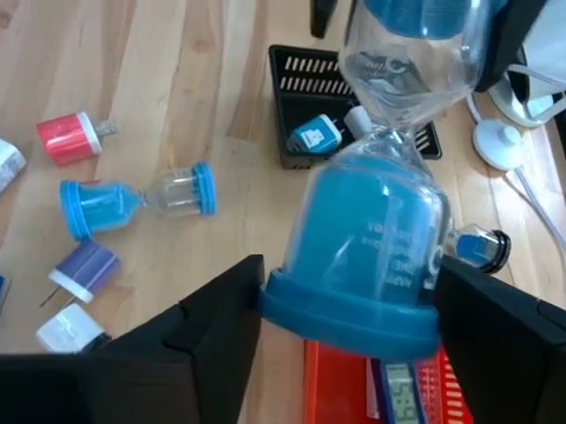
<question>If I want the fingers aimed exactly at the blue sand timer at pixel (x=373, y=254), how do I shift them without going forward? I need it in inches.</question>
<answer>Aligning the claw with the blue sand timer at pixel (x=373, y=254) in the gripper frame takes 0.0 inches right and 0.8 inches up.</answer>
